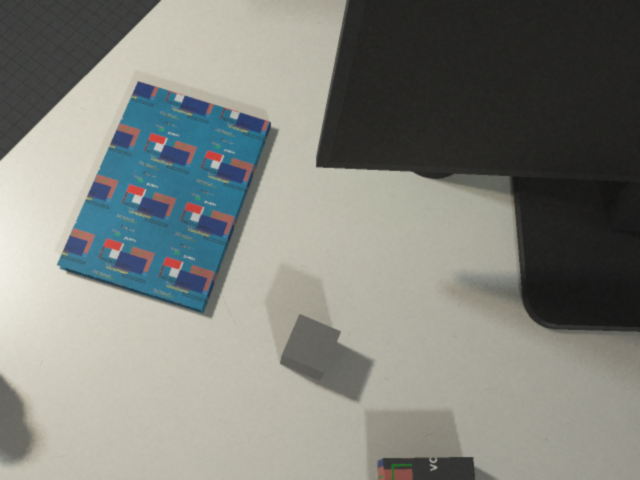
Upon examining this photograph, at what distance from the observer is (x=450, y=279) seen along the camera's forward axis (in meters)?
0.682

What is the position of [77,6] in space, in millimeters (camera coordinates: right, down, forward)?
(-473, -455, 1529)

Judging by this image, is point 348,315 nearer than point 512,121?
No

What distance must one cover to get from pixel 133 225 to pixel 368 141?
241mm

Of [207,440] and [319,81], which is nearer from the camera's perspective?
[207,440]

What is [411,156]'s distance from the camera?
1.781 feet

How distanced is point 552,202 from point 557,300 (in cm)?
9.2

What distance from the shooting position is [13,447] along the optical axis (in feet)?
1.977

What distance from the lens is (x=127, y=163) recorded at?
26.77 inches

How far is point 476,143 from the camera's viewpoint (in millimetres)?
524

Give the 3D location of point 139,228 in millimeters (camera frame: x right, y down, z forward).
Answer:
(-152, -10, 661)

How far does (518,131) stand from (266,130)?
0.265 m

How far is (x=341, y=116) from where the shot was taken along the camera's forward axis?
491 millimetres

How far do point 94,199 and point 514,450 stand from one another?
0.406 meters

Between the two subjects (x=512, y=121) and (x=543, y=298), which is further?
(x=543, y=298)

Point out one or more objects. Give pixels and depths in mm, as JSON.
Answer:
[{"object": "block", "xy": [310, 347], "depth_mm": 614}]

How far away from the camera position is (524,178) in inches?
28.01

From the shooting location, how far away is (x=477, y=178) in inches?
28.28
